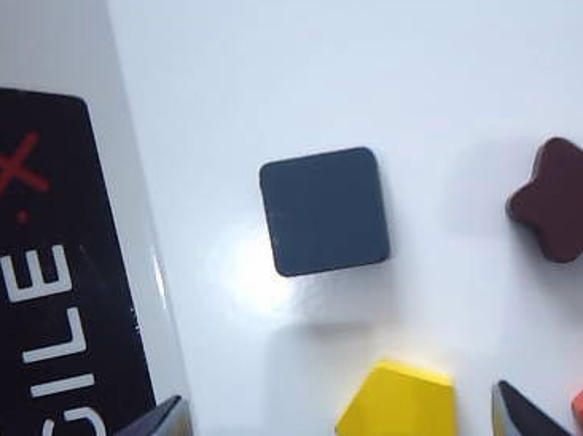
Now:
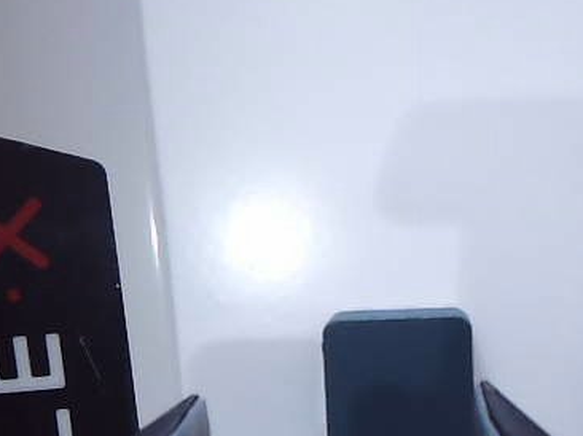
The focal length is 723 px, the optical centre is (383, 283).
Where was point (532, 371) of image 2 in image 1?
[432, 193]
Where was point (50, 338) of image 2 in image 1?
[55, 249]
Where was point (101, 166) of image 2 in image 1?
[82, 100]
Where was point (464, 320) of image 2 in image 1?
[369, 152]
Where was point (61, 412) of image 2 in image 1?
[71, 311]
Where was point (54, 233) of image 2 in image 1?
[50, 161]
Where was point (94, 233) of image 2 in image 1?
[82, 156]
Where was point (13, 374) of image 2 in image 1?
[29, 283]
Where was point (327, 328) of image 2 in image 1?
[262, 169]
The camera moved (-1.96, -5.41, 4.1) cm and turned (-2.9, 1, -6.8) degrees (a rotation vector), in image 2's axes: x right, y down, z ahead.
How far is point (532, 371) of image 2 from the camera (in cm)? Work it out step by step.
Match in image 1: (432, 193)
Lens distortion: small
Without the rotation = (432, 193) rotated by (2.9, -1, 6.8) degrees = (432, 162)
Parallax in y = 162 - 371 = -209 px
Pixels from centre = 162 - 283 = -121 px
Depth = (focal length · move down - pixels from centre · move ahead) / parallax = (723 · (-5.41) - (-121) · 4.1) / (-209) = (-3911.43 - (-496.1)) / (-209) = -3415.33 / (-209) = 16.3 cm
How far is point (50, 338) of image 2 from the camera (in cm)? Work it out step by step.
Match in image 1: (55, 249)
Lens distortion: small
Without the rotation = (55, 249) rotated by (2.9, -1, 6.8) degrees = (47, 172)
Parallax in y = 172 - 338 = -166 px
Pixels from centre = 172 - 283 = -111 px
Depth = (focal length · move down - pixels from centre · move ahead) / parallax = (723 · (-5.41) - (-111) · 4.1) / (-166) = (-3911.43 - (-455.1)) / (-166) = -3456.33 / (-166) = 20.8 cm
